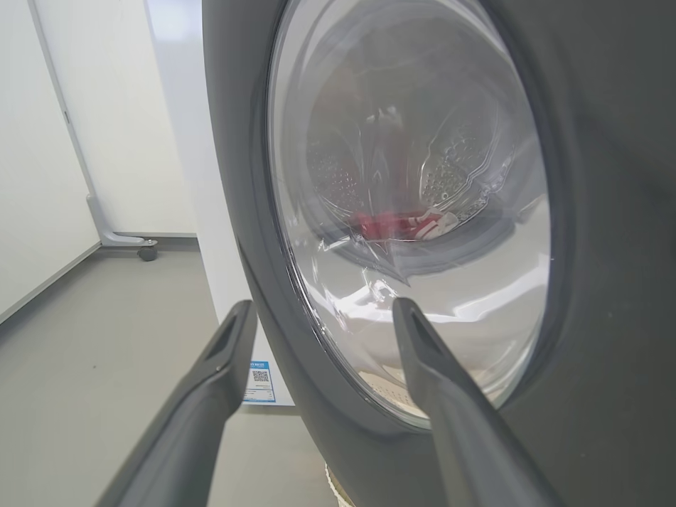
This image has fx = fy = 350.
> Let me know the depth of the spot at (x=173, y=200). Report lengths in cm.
105.7 cm
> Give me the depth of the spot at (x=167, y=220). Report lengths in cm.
108.9 cm
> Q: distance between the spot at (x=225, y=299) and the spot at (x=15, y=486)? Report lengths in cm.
36.8 cm
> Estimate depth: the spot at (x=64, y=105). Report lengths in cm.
93.2 cm
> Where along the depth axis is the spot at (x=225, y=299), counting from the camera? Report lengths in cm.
50.6 cm
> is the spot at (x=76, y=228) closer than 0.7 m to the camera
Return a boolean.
False
